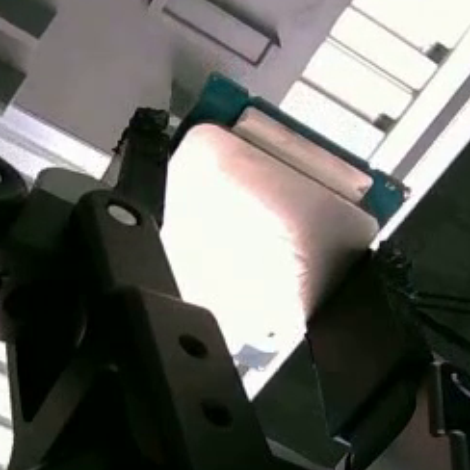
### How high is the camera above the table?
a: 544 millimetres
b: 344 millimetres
b

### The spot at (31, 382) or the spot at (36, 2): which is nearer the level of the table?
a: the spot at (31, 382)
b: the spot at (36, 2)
b

